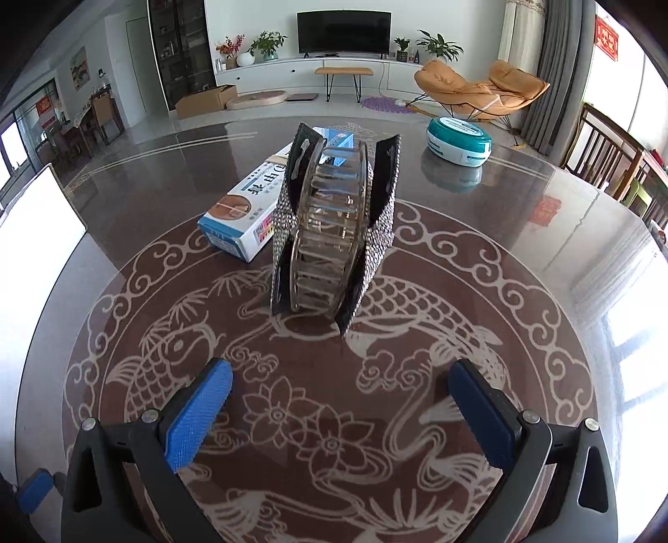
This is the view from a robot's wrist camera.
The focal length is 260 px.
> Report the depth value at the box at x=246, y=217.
Around 141 mm
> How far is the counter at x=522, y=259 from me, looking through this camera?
Around 157 mm
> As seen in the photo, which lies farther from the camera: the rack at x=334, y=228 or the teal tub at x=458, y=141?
The teal tub
